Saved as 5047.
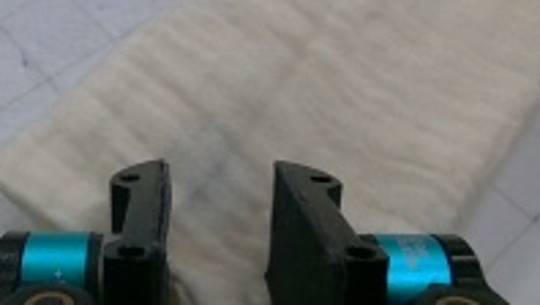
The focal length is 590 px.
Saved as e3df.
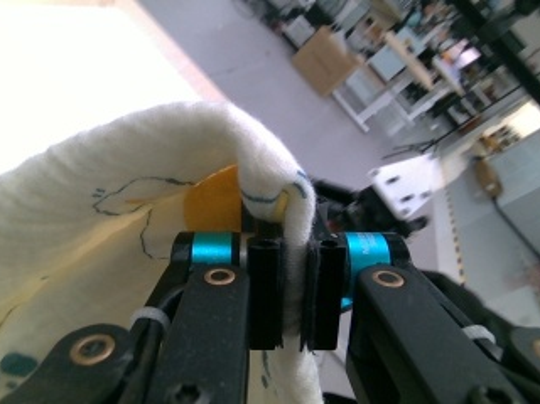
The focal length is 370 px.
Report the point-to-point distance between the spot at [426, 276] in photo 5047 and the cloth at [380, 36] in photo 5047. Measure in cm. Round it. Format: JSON {"result_cm": 8}
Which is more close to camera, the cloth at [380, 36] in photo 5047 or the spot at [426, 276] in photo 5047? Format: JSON {"result": "spot at [426, 276] in photo 5047"}
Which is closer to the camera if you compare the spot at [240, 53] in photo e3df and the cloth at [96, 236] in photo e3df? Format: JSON {"result": "cloth at [96, 236] in photo e3df"}
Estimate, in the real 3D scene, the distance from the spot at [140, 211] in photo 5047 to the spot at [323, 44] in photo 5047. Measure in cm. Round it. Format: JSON {"result_cm": 8}
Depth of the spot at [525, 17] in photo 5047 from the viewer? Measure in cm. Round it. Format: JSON {"result_cm": 17}
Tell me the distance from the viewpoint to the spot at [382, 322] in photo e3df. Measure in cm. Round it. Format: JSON {"result_cm": 6}
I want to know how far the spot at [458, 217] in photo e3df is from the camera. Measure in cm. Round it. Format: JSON {"result_cm": 392}
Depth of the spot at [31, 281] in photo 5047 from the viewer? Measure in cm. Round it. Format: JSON {"result_cm": 7}
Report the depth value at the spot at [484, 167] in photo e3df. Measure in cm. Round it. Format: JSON {"result_cm": 478}
